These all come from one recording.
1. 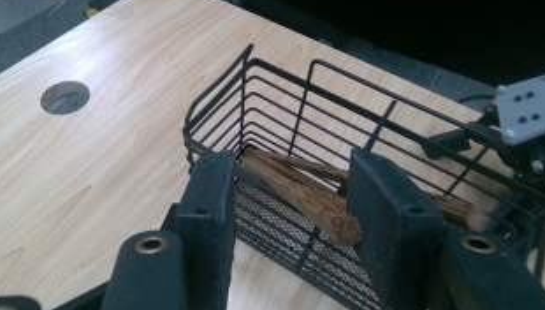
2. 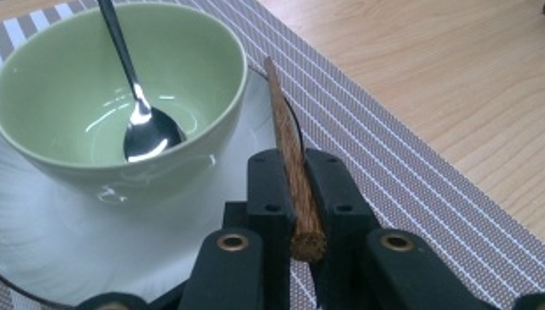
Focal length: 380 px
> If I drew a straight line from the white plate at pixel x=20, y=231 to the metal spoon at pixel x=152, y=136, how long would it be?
85 mm
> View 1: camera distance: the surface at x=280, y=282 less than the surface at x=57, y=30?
yes
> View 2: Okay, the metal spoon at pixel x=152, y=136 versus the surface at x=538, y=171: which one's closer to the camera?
the metal spoon at pixel x=152, y=136
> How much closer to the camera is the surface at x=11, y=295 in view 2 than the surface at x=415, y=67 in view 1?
1233 mm
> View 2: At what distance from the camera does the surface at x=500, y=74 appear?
315 mm
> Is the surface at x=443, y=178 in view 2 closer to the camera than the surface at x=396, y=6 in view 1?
yes
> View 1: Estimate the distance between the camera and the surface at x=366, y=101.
447 mm
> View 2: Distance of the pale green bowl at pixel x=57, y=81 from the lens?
208 mm
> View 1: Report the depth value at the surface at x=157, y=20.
494 mm
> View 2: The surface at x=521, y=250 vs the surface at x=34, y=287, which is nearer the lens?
the surface at x=34, y=287
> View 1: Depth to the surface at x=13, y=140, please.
361 mm
